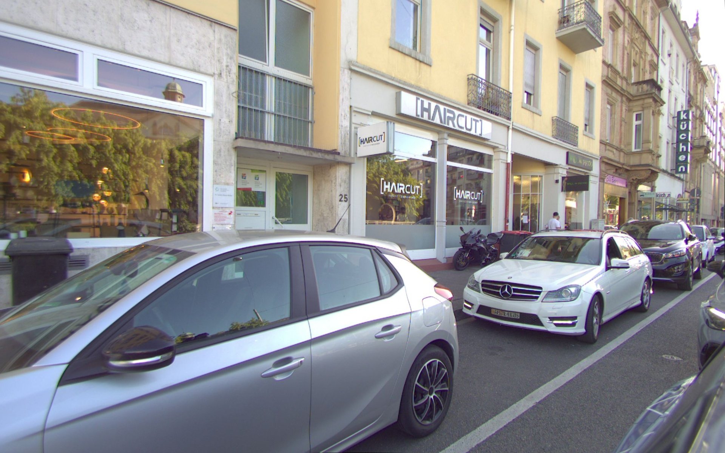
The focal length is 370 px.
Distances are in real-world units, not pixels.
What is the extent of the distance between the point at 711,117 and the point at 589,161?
40.6 metres

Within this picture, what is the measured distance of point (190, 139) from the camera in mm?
7077

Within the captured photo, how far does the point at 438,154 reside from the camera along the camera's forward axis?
33.3ft

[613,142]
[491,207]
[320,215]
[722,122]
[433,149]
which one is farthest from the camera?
[722,122]

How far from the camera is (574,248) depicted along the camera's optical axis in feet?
24.7

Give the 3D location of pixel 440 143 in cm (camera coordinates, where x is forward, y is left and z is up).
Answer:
(1014, -225, 205)

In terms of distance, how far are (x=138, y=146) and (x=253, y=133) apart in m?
5.26

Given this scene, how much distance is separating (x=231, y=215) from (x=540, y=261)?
541 centimetres

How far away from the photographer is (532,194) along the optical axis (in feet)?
56.8

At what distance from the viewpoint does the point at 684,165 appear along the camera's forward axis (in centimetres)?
2886

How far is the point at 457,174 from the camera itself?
593 inches

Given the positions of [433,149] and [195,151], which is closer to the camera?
[195,151]

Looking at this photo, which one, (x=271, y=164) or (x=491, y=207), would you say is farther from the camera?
(x=491, y=207)

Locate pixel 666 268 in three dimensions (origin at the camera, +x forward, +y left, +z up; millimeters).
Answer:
(8705, -7168, -1031)

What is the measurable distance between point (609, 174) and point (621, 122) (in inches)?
136

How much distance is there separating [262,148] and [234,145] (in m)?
0.50

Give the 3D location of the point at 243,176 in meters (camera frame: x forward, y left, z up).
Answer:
(7.29, 2.22, 0.85)

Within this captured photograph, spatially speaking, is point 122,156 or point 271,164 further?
point 122,156

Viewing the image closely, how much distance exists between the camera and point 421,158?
9.66 meters

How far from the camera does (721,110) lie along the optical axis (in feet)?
165

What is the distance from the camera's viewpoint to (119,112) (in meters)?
6.02

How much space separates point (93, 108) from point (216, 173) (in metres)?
2.01

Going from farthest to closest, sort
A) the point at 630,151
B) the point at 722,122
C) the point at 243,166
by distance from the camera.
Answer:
the point at 722,122
the point at 630,151
the point at 243,166
